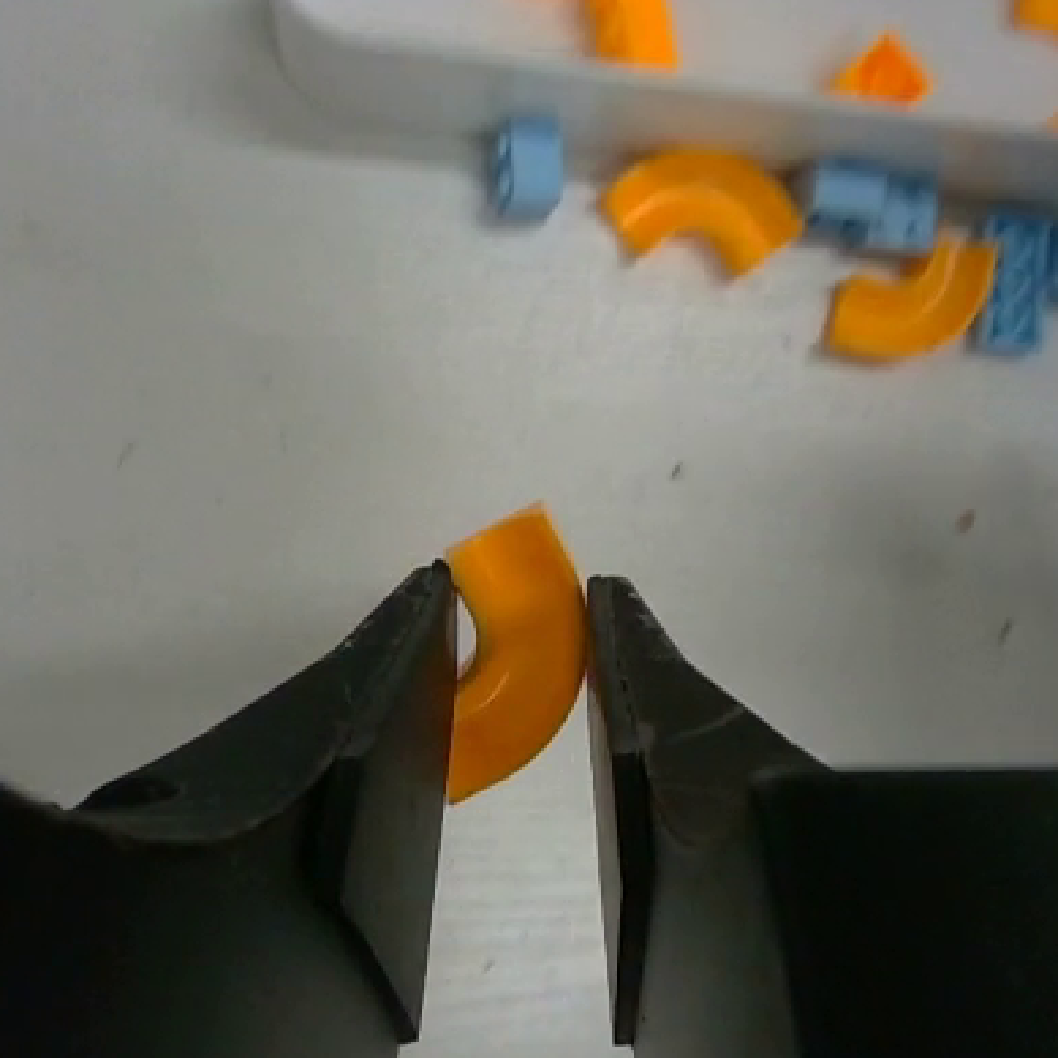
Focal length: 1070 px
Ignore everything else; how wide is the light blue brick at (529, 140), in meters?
0.015 meters.
